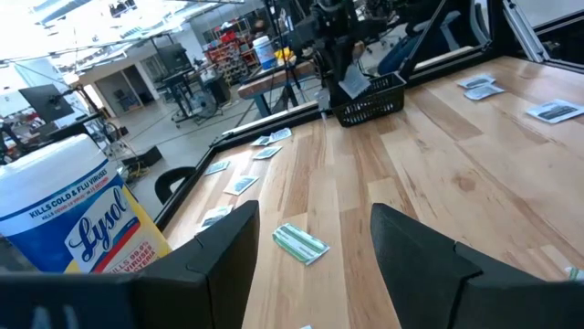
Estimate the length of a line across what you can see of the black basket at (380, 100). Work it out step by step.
Actual size ≈ 15.3 cm
Edges: (333, 112), (403, 89)
Apparent size = √((403 − 333)² + (112 − 89)²) = 74 px
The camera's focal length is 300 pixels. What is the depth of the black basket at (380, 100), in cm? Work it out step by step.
Depth = focal length × actual size ÷ apparent size = 300 × 15.3 ÷ 74 = 62.0 cm
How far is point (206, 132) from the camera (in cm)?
392.7
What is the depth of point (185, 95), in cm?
470.7
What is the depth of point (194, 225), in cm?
50.4
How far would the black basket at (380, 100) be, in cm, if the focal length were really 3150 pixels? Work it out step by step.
Depth = focal length × actual size ÷ apparent size = 3150 × 15.3 ÷ 74 = 651.3 cm
